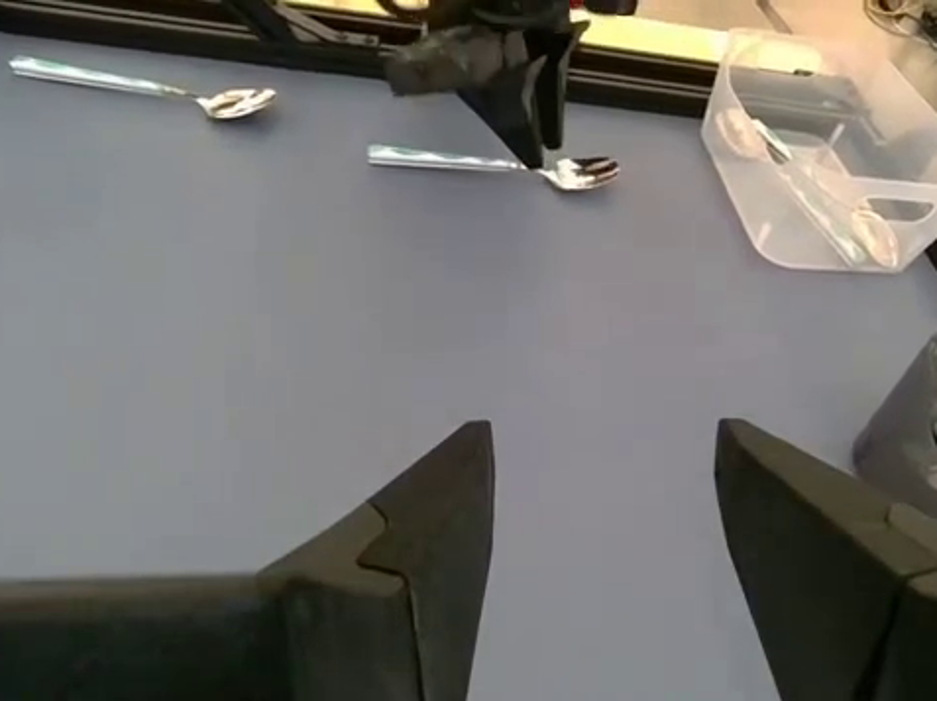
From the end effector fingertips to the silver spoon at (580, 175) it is 0.38 metres.
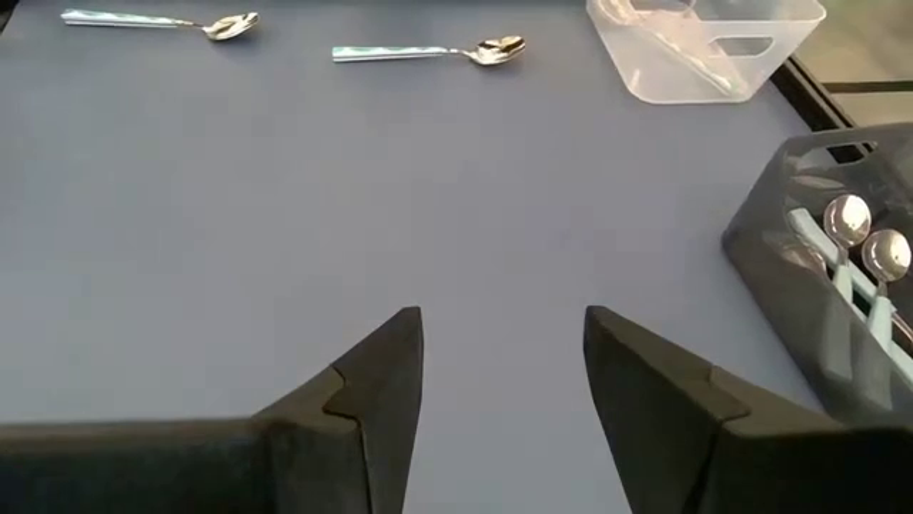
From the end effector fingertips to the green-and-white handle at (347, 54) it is 0.40 metres.
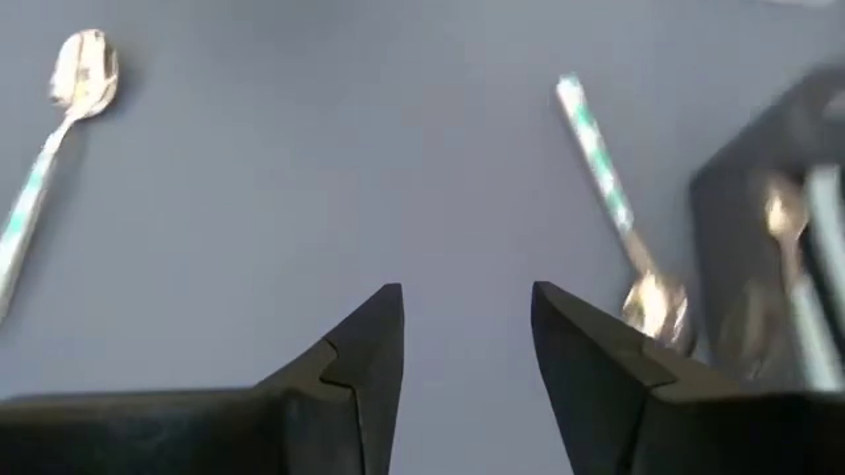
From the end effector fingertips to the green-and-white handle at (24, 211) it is 0.27 metres.
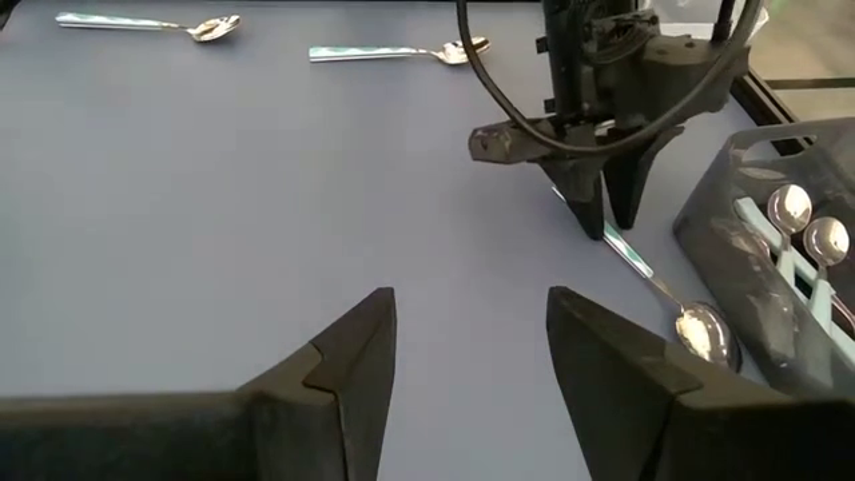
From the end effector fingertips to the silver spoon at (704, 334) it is 0.25 metres.
